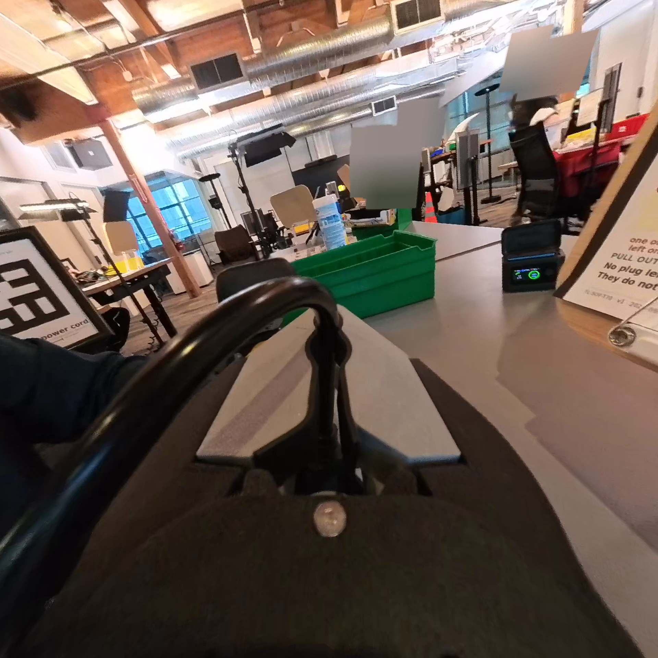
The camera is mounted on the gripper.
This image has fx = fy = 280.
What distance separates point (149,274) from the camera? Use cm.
243.4 centimeters.
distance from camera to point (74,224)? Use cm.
Somewhere near 439.8 centimeters.
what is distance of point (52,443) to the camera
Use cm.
It's about 34.6 centimeters away.
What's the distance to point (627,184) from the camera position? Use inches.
It's about 7.3 inches away.
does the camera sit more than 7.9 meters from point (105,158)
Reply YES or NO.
NO.
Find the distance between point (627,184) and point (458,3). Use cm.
About 562.4 centimeters apart.
